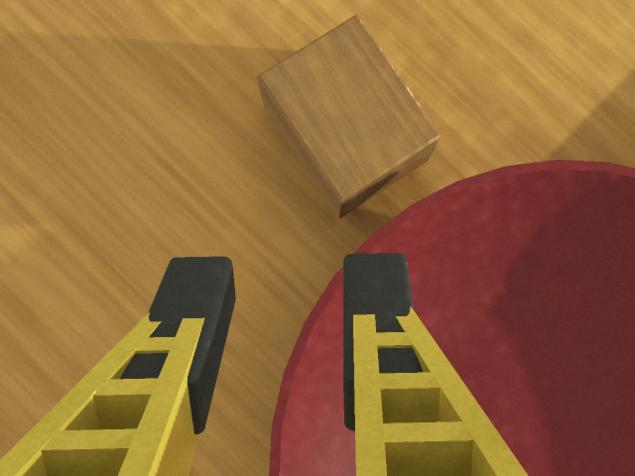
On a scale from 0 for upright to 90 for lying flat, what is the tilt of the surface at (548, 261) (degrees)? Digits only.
57

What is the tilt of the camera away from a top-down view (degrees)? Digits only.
8

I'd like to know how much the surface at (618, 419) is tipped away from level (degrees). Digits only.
0

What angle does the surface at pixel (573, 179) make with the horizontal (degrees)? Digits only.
57

